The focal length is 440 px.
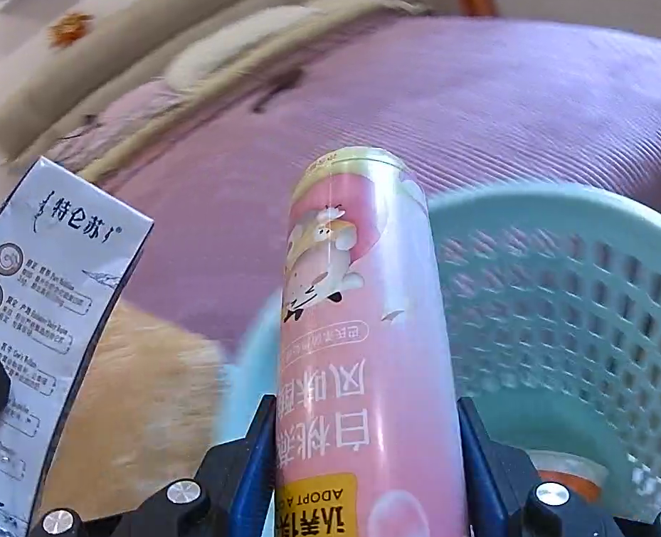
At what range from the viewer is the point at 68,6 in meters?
1.581

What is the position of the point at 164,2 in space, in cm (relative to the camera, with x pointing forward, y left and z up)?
(166.9, 80.0, 125.0)

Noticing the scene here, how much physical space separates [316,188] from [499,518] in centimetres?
11.2

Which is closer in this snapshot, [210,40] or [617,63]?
[617,63]

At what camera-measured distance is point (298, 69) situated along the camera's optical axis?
4.765 ft

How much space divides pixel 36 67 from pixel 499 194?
2.317 m

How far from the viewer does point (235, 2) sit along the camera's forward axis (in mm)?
1801

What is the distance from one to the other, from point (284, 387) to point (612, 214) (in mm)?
197

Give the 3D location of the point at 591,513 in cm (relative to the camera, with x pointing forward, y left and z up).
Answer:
(6.4, -5.0, -4.7)

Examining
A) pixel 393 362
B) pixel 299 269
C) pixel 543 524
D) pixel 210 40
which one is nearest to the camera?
pixel 543 524

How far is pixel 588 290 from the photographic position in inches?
9.45

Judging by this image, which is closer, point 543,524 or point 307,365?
point 543,524

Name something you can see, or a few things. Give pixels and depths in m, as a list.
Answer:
- light-green perforated basket (621, 326): 0.227 m
- pink drink bottle (365, 355): 0.100 m

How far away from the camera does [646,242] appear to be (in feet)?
0.608

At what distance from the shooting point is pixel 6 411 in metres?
0.094

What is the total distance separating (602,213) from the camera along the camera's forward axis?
8.12 inches

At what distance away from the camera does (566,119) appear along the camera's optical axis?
0.584m

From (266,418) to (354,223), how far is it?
2.38 inches
